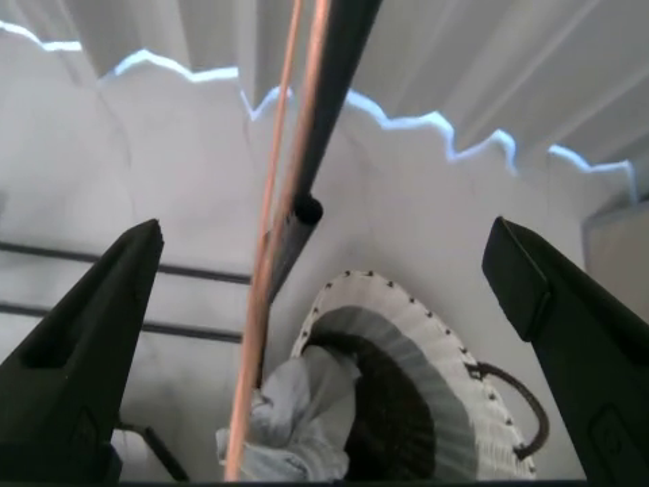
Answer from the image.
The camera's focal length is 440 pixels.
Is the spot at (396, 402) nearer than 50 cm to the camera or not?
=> No
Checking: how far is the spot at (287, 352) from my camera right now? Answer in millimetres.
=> About 1040 mm
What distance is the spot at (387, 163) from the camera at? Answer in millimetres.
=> About 1242 mm
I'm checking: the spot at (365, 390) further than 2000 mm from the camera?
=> No
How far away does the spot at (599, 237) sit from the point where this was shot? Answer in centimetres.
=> About 124.3 cm
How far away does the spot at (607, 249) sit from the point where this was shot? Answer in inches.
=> About 47.6 in
